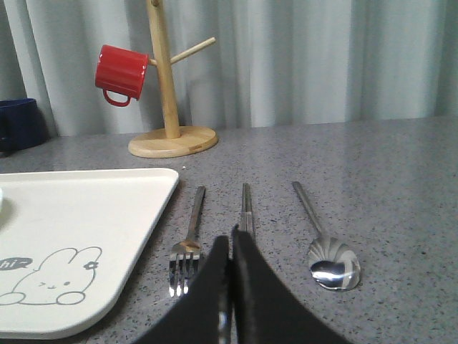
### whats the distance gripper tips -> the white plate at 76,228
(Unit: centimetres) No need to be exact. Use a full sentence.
Right now, the white plate at 76,228 is 28 cm from the gripper tips.

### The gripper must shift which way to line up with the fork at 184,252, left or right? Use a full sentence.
Horizontally, the fork at 184,252 is offset from the gripper to the left.

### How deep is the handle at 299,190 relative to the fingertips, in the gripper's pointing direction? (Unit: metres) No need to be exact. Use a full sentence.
Counting only the direction the gripper points, the handle at 299,190 is ahead of the jaw tips by 0.26 m.

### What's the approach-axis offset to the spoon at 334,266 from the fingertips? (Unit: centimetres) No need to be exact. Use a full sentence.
Counting only the direction the gripper points, the spoon at 334,266 is ahead of the jaw tips by 12 cm.

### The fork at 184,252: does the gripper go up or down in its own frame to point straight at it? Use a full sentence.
To aim directly at the fork at 184,252, the end effector must shift, in its own frame, down.

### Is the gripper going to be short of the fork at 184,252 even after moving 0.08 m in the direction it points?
Yes

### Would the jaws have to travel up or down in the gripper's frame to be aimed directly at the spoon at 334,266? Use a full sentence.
In the gripper's frame, pointing straight at the spoon at 334,266 requires the gripper to move down.

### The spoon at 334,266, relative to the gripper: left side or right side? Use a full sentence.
To center on the spoon at 334,266, the arm must translate right.

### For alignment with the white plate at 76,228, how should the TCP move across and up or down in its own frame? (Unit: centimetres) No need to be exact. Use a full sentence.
The in-plane displacement from the gripper axis to the white plate at 76,228 amounts to 15 cm left and 11 cm down.

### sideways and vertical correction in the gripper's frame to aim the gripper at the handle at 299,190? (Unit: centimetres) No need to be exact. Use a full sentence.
The alignment correction needed for the handle at 299,190 in the tool frame is 8 cm right and 9 cm down.

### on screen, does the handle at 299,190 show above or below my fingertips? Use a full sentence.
In the photo, the handle at 299,190 is above the fingertips.

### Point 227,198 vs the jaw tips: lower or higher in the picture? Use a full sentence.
In the picture, point 227,198 appears higher than the jaw tips.

